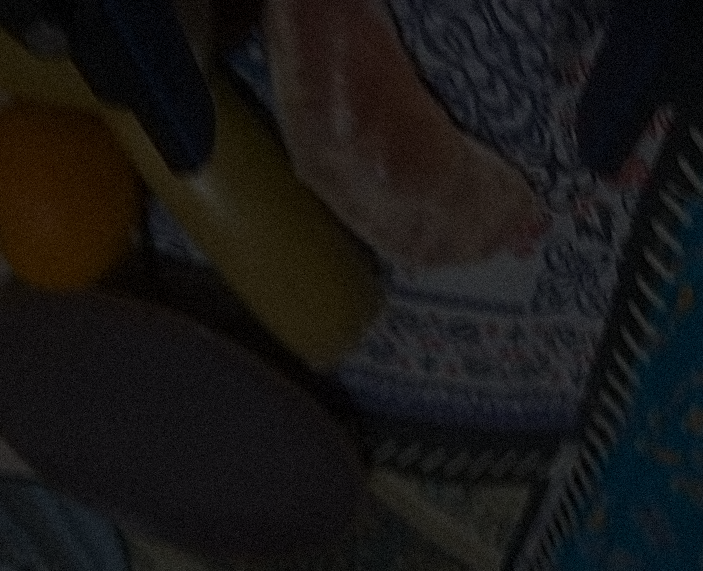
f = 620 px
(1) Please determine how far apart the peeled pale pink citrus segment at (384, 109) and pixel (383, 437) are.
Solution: 14.0 centimetres.
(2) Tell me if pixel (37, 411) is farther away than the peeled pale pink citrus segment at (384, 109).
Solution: Yep.
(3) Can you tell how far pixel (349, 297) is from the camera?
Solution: 18.7 centimetres.
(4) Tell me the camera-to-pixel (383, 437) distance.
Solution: 24.7 centimetres.
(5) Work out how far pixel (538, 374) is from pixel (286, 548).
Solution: 16.5 centimetres.
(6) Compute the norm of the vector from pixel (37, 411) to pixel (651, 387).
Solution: 27.6 centimetres.
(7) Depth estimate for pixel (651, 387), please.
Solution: 20.1 centimetres.
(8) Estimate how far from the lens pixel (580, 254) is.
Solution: 19.1 centimetres.
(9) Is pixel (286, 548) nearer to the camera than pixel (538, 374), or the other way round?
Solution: Pixel (538, 374).
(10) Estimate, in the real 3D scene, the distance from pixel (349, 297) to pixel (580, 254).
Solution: 7.6 centimetres.
